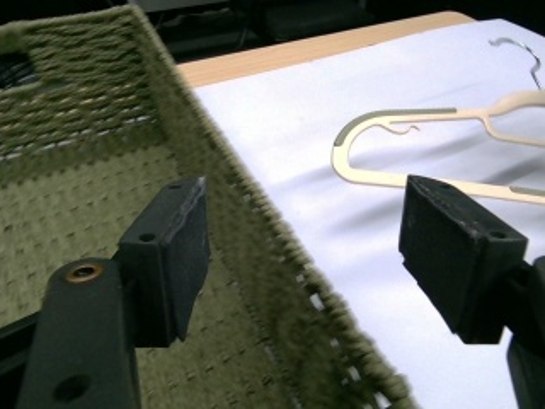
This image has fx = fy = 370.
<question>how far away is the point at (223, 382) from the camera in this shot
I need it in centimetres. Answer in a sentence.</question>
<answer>The point at (223, 382) lies at roughly 22.3cm from the camera.</answer>
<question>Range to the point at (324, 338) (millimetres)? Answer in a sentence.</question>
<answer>Relative to the camera, the point at (324, 338) sits at a depth of 149mm.</answer>
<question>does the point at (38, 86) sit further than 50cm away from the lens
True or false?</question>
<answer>false</answer>
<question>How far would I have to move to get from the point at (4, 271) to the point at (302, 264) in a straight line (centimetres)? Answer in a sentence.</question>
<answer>From the point at (4, 271) to the point at (302, 264) it is 24.1cm.</answer>
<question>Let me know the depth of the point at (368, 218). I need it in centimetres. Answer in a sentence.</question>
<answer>The distance from the camera to the point at (368, 218) is 32.1cm.</answer>
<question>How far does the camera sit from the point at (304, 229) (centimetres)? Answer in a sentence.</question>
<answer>The point at (304, 229) is at a depth of 31.3cm.</answer>
